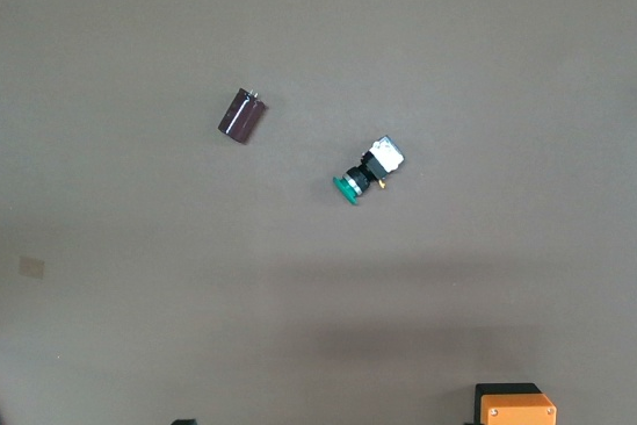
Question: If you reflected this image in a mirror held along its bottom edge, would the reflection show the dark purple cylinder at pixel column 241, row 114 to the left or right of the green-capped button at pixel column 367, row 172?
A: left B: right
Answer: A: left

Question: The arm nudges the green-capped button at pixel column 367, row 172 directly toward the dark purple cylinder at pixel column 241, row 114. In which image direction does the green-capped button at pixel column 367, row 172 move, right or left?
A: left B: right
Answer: A: left

